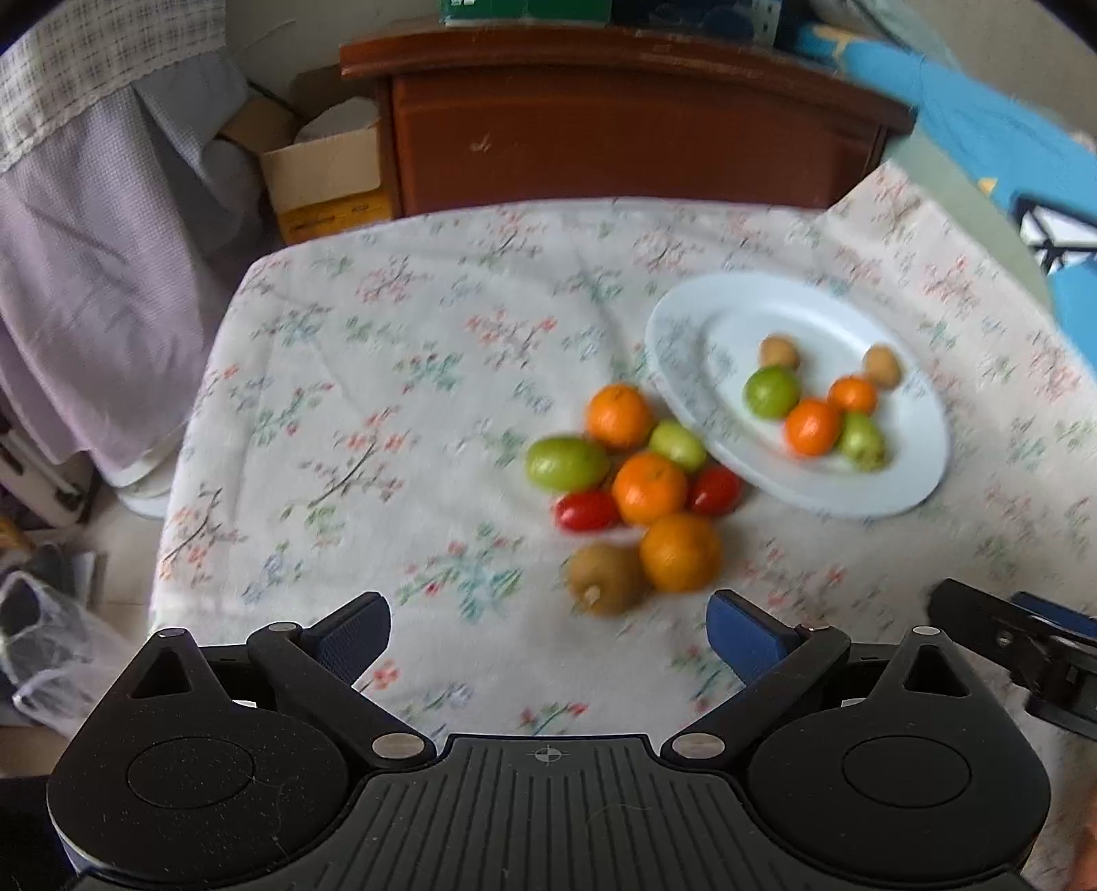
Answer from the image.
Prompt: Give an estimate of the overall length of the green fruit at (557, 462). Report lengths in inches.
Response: roughly 1.5 inches

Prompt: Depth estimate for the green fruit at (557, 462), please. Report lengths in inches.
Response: roughly 8.7 inches

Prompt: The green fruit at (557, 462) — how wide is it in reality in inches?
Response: roughly 1.0 inches

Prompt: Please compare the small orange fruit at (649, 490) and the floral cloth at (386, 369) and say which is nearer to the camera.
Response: the small orange fruit

